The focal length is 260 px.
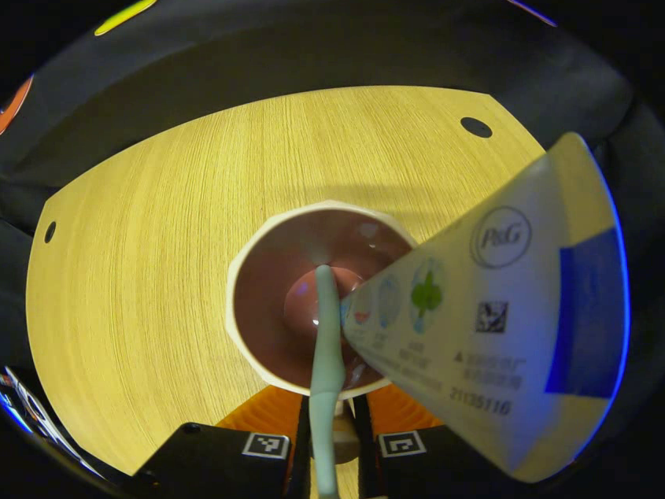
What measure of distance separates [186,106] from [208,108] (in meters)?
0.044

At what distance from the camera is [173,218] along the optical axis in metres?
0.271

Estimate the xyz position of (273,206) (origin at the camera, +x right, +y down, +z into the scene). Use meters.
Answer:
(-0.064, -0.054, 0.266)

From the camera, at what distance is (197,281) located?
23.7 centimetres

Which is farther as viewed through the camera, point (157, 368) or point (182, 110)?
point (182, 110)

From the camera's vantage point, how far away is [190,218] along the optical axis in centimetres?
26.8

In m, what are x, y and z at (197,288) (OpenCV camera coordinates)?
(-0.142, 0.044, 0.234)

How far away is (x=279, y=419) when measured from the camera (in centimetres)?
7.2

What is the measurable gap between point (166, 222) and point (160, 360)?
189 millimetres

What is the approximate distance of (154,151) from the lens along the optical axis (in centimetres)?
32.9

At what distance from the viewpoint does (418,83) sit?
337 millimetres

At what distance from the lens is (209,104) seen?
13.26 inches

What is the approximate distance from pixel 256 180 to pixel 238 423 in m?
0.276

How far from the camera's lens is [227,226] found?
26.0cm

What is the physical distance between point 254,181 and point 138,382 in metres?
0.302

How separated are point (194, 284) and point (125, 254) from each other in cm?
14.1

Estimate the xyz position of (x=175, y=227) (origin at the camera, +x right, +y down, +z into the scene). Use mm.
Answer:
(-191, -35, 266)

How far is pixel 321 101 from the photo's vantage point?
33.4 centimetres

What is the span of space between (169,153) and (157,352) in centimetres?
33.4
